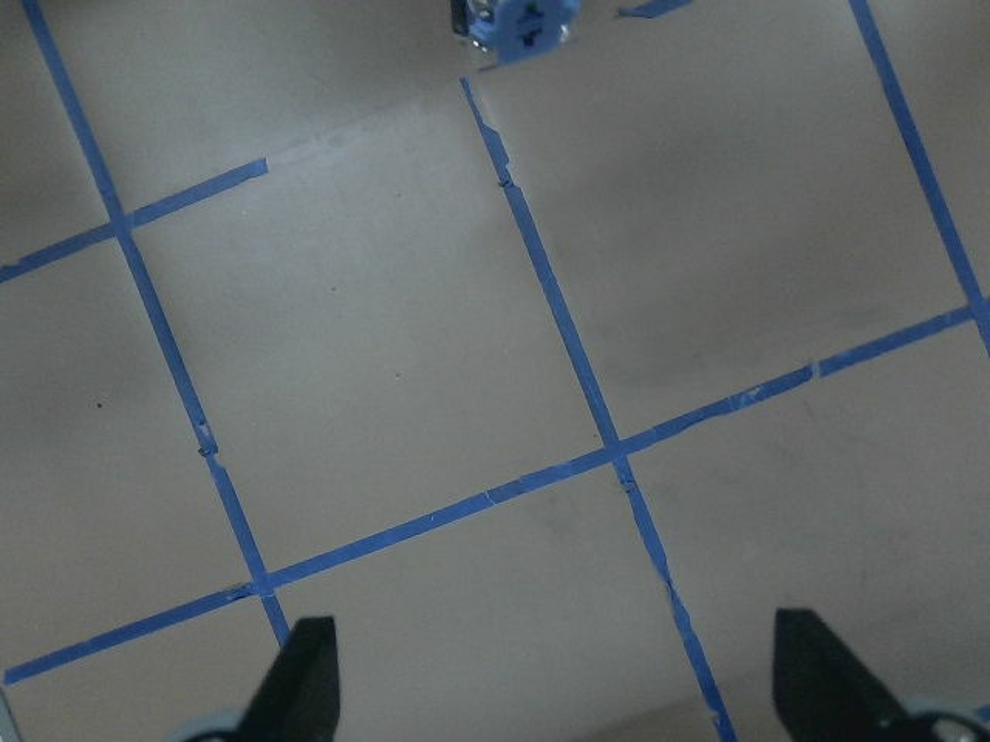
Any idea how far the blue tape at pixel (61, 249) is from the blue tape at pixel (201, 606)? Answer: Around 9.7 inches.
